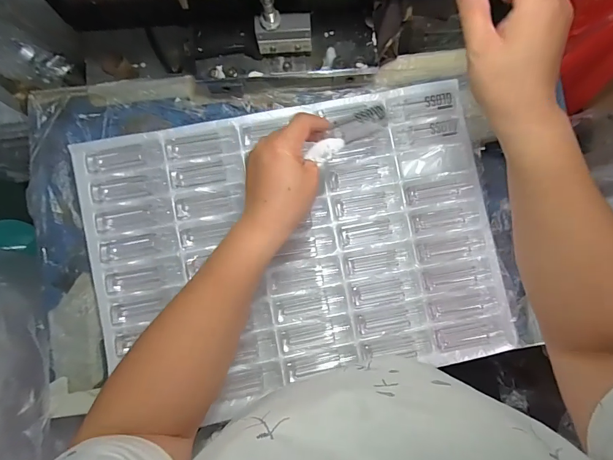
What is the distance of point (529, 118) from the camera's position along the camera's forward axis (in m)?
0.237

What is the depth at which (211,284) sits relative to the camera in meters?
0.298

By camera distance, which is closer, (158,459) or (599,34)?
(158,459)

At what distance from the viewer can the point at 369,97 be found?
0.428m

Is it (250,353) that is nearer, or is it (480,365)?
(250,353)

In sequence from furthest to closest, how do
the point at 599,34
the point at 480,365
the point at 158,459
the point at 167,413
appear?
1. the point at 480,365
2. the point at 599,34
3. the point at 167,413
4. the point at 158,459

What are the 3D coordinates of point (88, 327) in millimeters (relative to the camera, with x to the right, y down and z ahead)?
(-243, 110, 415)

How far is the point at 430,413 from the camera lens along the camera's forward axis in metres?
0.216

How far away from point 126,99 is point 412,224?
0.373 meters

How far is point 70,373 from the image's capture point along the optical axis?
41.3cm

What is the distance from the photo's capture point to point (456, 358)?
403 mm

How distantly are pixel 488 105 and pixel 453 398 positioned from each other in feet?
0.674

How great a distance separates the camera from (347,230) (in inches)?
16.19

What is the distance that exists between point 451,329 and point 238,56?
1.283 feet

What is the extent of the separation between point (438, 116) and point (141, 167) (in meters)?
0.353

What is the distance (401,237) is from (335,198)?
0.091m

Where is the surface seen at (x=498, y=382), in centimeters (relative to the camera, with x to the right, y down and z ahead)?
(41.8, 33.1, 74.8)

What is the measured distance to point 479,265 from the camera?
0.410m

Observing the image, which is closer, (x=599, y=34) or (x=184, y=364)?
(x=184, y=364)

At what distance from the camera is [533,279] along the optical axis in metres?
0.301

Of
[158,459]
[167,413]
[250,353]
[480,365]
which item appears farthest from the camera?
[480,365]

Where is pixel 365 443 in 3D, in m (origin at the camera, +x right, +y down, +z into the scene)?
(0.034, 0.121, 0.200)

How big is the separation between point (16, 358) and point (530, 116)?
1.790ft
